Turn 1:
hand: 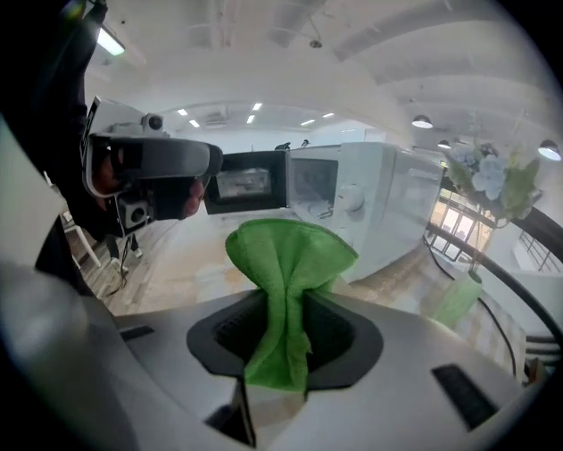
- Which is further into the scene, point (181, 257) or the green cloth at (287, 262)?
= point (181, 257)
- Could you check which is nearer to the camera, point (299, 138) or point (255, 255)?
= point (255, 255)
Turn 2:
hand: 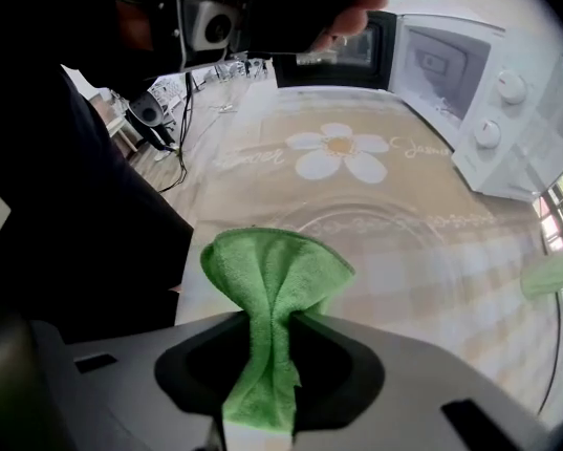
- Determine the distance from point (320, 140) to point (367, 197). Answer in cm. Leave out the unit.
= 14
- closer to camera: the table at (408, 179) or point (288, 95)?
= table at (408, 179)
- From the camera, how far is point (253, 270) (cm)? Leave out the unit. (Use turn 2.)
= 11
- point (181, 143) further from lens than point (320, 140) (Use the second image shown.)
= yes
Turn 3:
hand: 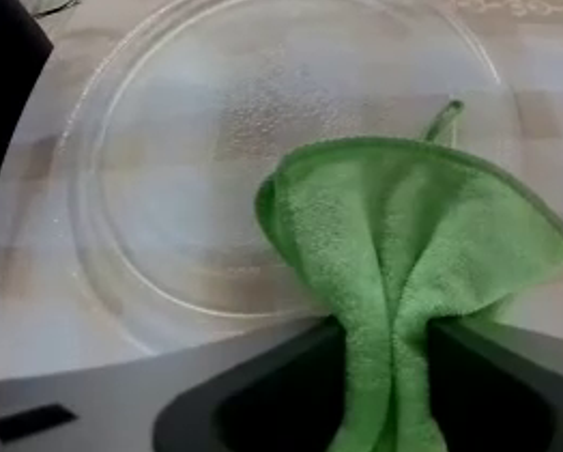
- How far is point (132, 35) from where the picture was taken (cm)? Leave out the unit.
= 21
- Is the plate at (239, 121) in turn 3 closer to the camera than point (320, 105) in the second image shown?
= yes
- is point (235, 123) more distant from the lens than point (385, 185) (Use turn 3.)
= yes
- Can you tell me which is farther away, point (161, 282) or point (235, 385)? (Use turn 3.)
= point (161, 282)
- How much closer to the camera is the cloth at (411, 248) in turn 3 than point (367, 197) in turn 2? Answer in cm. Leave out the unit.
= 9
